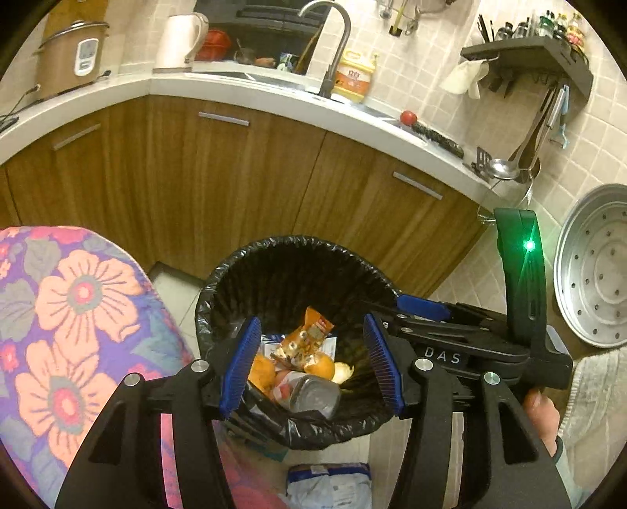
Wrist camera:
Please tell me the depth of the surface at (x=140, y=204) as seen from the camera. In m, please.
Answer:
Its depth is about 0.650 m.
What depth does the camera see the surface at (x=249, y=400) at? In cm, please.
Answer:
That's 17.4 cm.
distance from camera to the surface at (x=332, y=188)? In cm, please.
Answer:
It's roughly 58.2 cm from the lens.
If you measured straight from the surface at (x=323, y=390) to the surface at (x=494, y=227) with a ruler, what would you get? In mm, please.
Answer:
Roughly 619 mm in a straight line.
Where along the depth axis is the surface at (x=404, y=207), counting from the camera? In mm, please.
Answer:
Maybe 582 mm.
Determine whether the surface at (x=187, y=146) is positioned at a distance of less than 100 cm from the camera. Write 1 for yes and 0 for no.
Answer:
1
